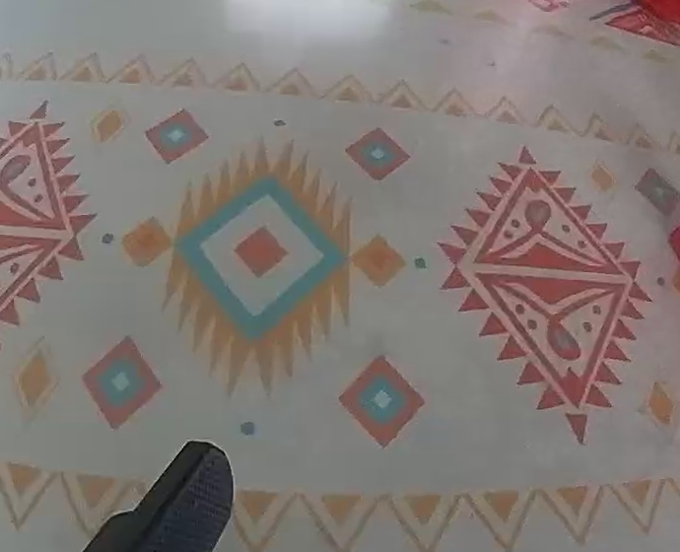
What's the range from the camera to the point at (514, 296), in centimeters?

~18.3cm

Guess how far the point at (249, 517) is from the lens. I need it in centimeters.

~14.1cm

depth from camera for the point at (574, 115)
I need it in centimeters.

~23.6cm

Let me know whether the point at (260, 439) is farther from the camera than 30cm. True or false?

False

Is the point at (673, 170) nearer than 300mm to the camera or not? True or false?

True

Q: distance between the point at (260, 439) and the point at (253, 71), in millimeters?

~141mm

